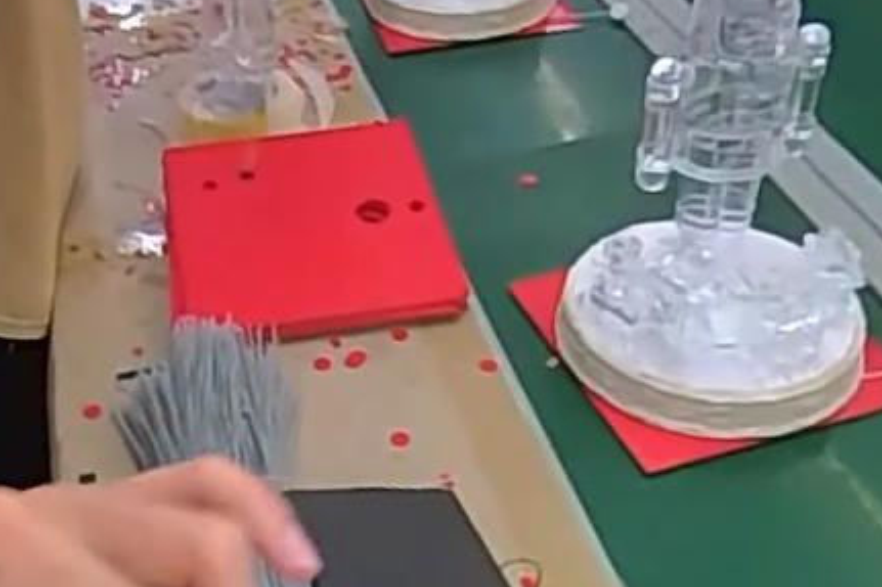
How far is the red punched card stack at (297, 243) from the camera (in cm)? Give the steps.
Edge pixels: (165, 229), (448, 229)
Physical size ~ 23.5 cm
Apparent size = 448 - 165 = 283 px
Focal length ~ 1210 px
Distance = focal length * physical size / apparent size = 1210 * 23.5 / 283 = 100.5 cm
